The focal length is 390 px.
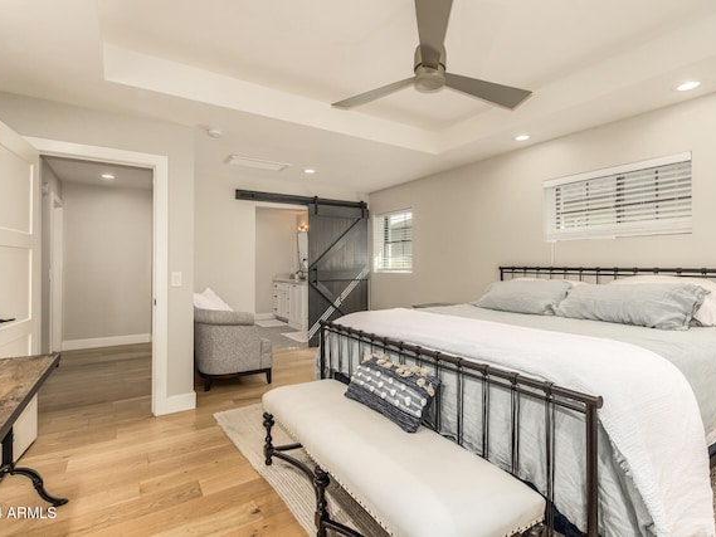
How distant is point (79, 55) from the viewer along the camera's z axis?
243 centimetres

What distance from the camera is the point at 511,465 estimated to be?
1655 mm

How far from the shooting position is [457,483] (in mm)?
1369

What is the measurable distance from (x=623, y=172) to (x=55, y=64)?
4.26 m

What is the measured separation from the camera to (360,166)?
15.9 ft

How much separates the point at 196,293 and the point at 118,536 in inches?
137

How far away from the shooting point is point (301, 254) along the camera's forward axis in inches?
343

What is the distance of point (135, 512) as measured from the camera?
2.06 metres

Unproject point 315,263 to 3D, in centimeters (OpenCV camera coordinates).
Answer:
(-66, -8, 606)

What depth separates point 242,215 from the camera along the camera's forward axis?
551cm

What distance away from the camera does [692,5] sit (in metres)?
2.18

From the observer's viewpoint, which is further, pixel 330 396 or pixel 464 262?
pixel 464 262

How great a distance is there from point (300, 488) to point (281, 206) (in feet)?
14.3

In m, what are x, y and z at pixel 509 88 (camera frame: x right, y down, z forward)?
(0.93, -1.11, 2.37)

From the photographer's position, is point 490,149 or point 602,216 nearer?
point 602,216

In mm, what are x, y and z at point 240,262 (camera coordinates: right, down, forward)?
(-1645, -89, 5543)

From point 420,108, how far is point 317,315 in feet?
11.4

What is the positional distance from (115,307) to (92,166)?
227 centimetres

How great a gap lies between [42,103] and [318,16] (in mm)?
2222

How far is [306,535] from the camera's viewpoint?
1863mm

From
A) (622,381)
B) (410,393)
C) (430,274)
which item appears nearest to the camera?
(622,381)

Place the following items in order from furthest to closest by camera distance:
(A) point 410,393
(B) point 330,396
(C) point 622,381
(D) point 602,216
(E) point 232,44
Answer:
(D) point 602,216 > (E) point 232,44 > (B) point 330,396 > (A) point 410,393 > (C) point 622,381
